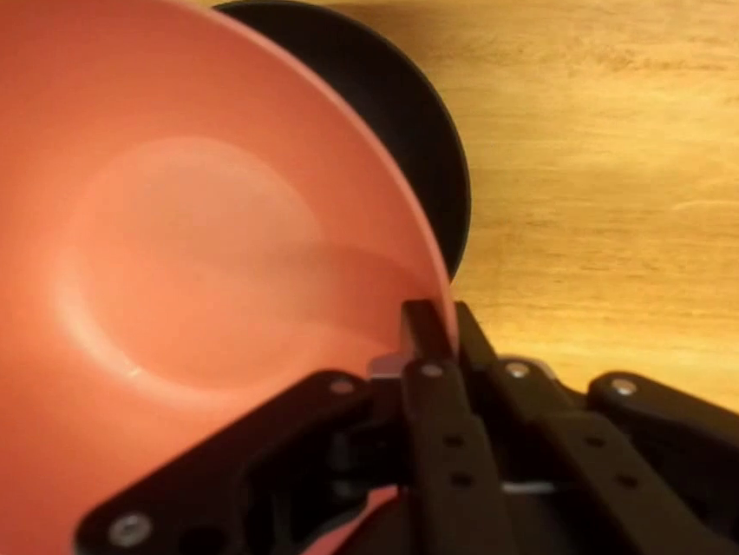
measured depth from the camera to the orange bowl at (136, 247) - 21 cm
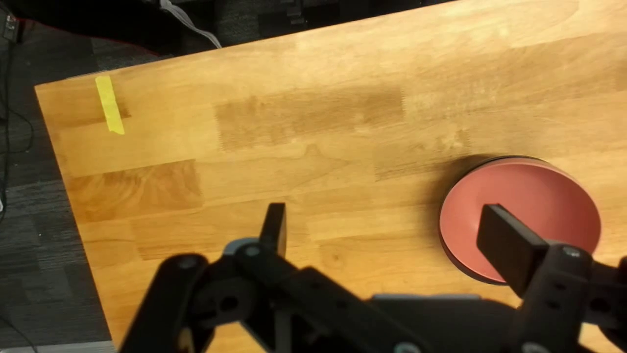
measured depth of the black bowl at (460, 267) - 49 cm
